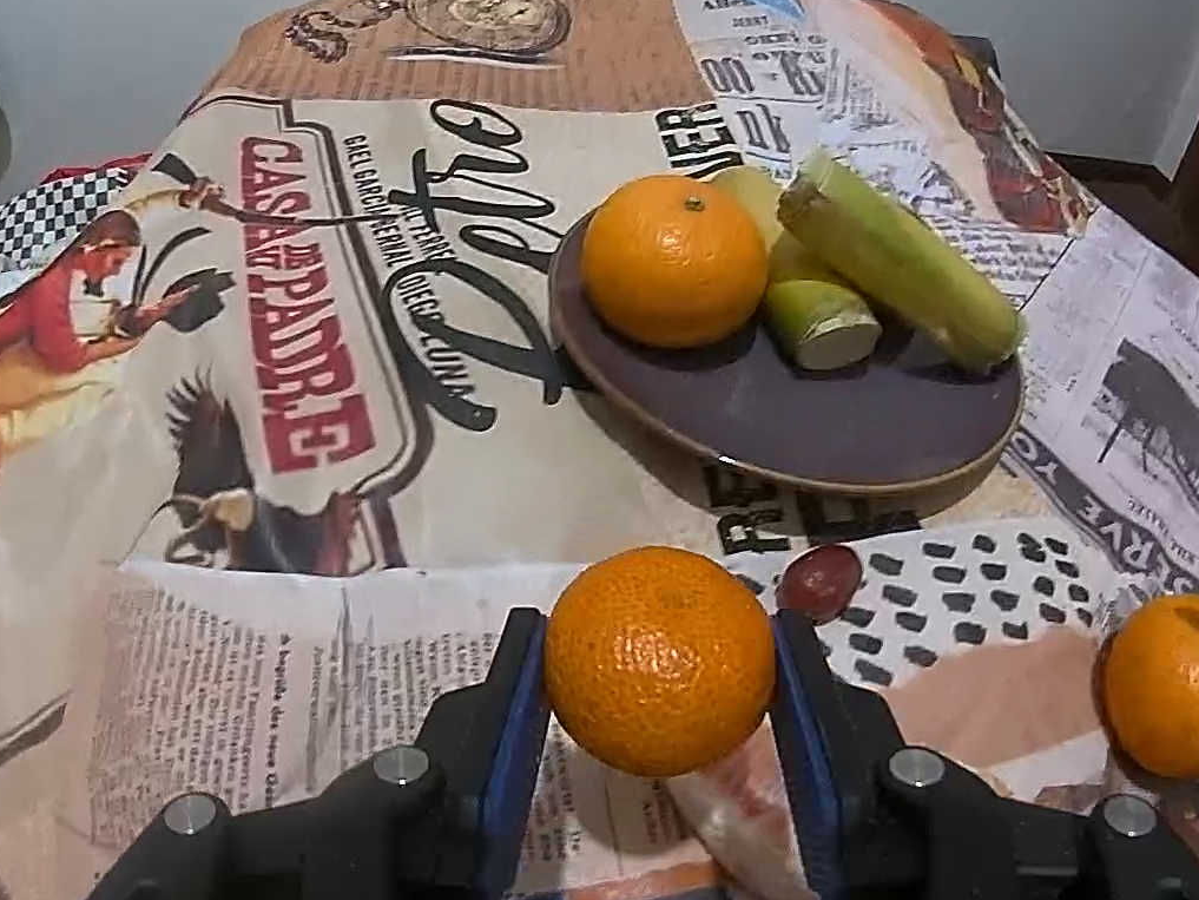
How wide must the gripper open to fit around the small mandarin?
Roughly 0.034 m
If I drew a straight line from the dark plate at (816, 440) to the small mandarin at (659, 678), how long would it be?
Roughly 0.160 m
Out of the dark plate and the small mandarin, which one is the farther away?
The dark plate
